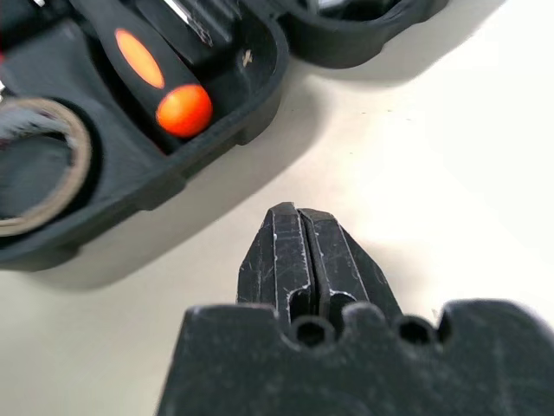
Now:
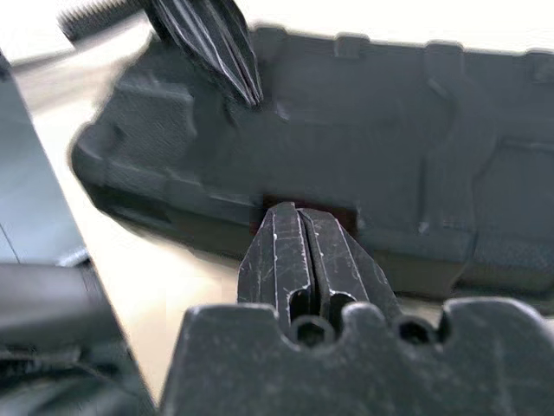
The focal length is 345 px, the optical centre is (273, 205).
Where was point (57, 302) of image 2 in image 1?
out of view
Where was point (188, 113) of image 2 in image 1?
out of view
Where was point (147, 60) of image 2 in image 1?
out of view
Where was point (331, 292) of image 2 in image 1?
on the gripper
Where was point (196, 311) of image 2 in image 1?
on the gripper
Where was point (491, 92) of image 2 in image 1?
out of view
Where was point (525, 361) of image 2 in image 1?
on the gripper
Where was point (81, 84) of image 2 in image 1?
out of view
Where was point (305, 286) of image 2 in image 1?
on the gripper
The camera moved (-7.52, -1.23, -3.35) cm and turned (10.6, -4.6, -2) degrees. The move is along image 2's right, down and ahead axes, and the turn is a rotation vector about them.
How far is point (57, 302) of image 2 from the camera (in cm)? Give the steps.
In image 1: out of view, so can't triangulate
Estimated depth ≈ 34.5 cm
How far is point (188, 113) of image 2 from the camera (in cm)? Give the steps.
In image 1: out of view, so can't triangulate
Estimated depth ≈ 15.0 cm
